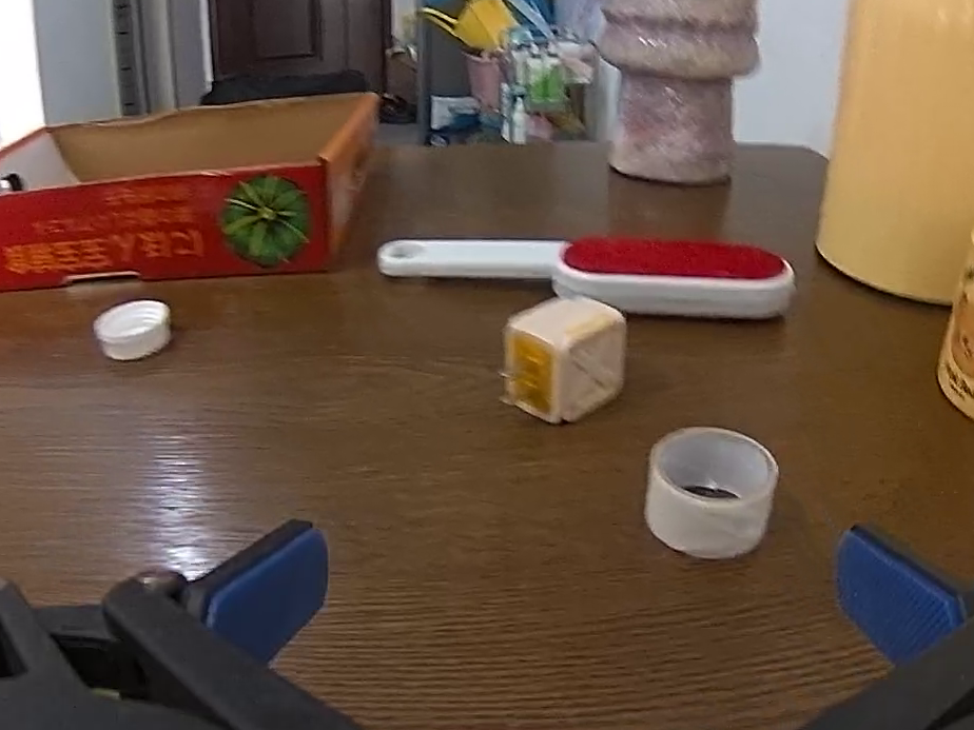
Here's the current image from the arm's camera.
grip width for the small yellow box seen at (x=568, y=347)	5.3 centimeters
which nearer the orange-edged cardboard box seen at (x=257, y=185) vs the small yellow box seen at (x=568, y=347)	the small yellow box
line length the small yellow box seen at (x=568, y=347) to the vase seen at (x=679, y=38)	36.2 centimeters
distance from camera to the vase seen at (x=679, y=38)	57.5 centimeters
